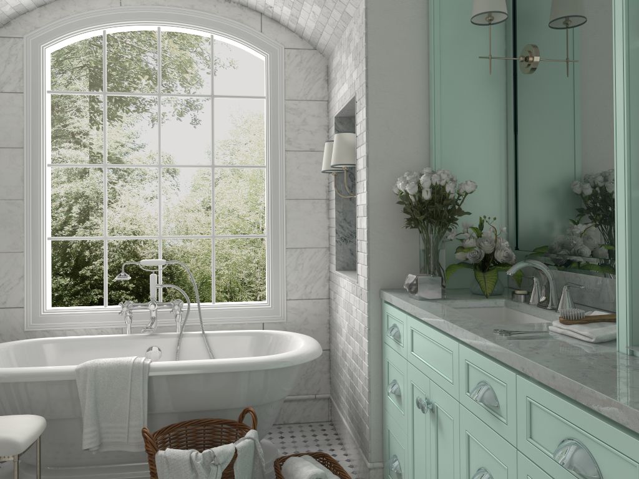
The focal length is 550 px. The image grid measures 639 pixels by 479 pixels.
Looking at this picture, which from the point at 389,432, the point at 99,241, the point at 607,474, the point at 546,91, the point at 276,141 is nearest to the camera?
the point at 607,474

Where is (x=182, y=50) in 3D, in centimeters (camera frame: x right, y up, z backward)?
(-223, 271, -902)

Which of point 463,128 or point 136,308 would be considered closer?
point 463,128

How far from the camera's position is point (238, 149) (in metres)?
9.14

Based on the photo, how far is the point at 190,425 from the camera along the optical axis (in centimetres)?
287

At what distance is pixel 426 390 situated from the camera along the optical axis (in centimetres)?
229

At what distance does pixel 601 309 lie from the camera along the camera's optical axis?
7.47ft

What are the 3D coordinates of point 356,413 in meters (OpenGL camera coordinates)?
(0.22, -1.17, -3.27)

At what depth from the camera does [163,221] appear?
8.95 meters

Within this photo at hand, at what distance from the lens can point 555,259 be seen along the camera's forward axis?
2.59 metres

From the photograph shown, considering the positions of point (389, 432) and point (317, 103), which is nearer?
point (389, 432)

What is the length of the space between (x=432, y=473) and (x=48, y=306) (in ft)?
9.68

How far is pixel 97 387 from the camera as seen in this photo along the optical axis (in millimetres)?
2833

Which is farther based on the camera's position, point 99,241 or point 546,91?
point 99,241

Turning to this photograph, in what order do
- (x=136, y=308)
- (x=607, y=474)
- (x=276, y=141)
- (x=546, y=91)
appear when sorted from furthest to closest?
(x=276, y=141)
(x=136, y=308)
(x=546, y=91)
(x=607, y=474)

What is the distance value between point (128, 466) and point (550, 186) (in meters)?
2.72

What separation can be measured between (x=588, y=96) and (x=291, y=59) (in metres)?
2.34

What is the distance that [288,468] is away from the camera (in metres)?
2.70

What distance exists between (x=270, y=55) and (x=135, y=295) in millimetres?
5947

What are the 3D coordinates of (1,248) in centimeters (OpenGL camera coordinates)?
(-221, -22, -384)

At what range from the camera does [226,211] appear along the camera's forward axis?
910 centimetres

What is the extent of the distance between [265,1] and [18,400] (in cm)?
292

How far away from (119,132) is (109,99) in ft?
1.80
